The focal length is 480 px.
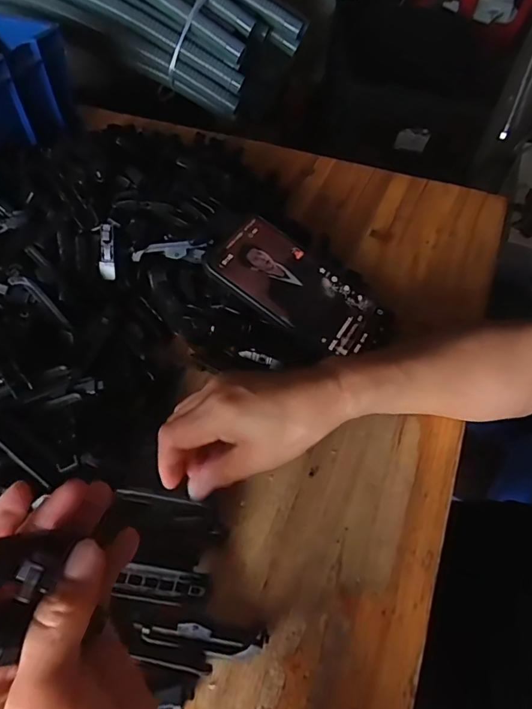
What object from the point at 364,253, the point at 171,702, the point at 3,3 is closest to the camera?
the point at 171,702

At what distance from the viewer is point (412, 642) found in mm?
293

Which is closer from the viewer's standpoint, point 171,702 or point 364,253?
point 171,702

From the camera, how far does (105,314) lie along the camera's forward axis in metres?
0.408

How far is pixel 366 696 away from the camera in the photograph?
0.280 m

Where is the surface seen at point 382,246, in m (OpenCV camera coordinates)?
(0.122, -0.114, 0.494)

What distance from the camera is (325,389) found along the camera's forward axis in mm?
303

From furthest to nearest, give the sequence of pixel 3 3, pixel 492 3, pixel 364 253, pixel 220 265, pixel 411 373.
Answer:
pixel 492 3 → pixel 3 3 → pixel 364 253 → pixel 220 265 → pixel 411 373

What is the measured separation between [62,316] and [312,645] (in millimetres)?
298

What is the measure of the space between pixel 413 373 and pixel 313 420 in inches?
3.14

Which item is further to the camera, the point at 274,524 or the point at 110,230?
the point at 110,230

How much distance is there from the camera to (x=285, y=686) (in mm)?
284

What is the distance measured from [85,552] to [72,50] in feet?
2.774

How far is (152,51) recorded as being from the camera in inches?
28.60

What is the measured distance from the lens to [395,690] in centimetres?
28.1

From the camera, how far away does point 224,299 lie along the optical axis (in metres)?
0.409

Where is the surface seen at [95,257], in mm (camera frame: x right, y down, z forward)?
(-153, -88, 428)

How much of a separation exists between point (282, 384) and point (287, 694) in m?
0.174

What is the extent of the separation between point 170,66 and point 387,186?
17.23 inches

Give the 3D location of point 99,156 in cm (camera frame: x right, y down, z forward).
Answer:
(-15.9, -19.0, 44.8)

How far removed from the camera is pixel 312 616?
304 millimetres

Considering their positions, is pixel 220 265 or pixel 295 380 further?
pixel 220 265

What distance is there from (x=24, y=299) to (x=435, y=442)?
35.5 centimetres
